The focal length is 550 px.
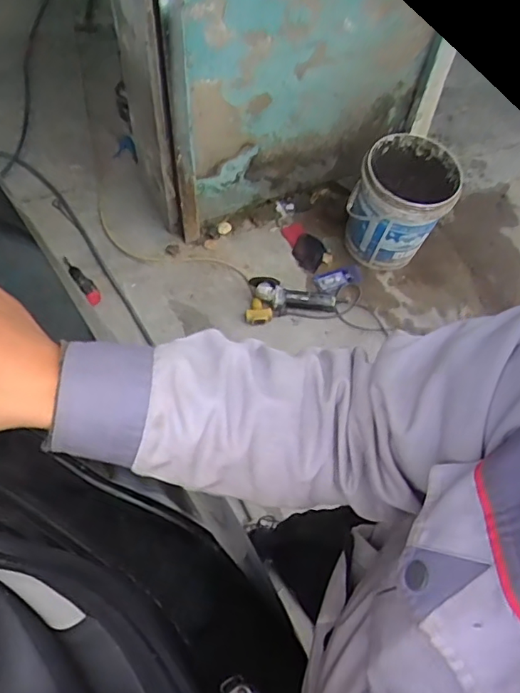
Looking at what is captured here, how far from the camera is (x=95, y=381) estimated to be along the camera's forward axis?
0.323 metres

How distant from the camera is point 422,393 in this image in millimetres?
325

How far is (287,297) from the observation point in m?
1.669

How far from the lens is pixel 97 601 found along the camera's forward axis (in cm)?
49.9

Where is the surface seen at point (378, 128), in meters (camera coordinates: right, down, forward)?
(0.395, -0.727, 1.825)

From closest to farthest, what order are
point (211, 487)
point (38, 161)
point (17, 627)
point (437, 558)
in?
point (437, 558) → point (211, 487) → point (17, 627) → point (38, 161)

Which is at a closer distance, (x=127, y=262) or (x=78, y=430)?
(x=78, y=430)

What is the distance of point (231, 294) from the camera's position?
5.646ft

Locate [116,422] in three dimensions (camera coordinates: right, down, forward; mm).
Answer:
(-86, 45, 327)

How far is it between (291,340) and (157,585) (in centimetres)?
122.0

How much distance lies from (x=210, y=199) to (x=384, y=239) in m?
0.573

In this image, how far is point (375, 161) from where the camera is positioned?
1615mm

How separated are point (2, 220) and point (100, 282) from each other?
30.83 inches

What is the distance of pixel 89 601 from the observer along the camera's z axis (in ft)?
1.630

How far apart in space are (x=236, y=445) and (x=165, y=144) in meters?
1.334

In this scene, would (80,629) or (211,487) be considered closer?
(211,487)

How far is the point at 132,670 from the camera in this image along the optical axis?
0.530 metres

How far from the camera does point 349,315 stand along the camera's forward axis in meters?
1.716

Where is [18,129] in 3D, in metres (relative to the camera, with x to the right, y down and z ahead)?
(-0.898, -0.808, 2.043)

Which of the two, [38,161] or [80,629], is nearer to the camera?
[80,629]

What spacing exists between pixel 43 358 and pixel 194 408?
9.5cm

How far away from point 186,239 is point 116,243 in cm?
22.8

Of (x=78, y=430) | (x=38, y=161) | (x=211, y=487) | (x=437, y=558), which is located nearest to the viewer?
(x=437, y=558)
